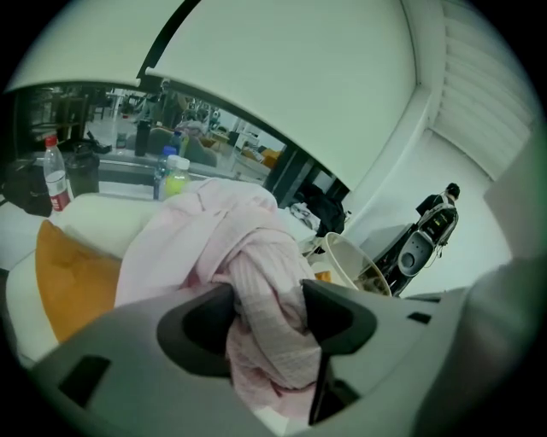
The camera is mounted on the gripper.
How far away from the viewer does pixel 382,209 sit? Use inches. 66.1 in
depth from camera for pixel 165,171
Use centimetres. 28.0 cm
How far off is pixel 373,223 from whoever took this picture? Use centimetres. 177.3 cm
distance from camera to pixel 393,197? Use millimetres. 1562 mm
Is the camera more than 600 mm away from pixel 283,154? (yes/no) Yes
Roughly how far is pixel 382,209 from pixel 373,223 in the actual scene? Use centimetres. 26.5 cm
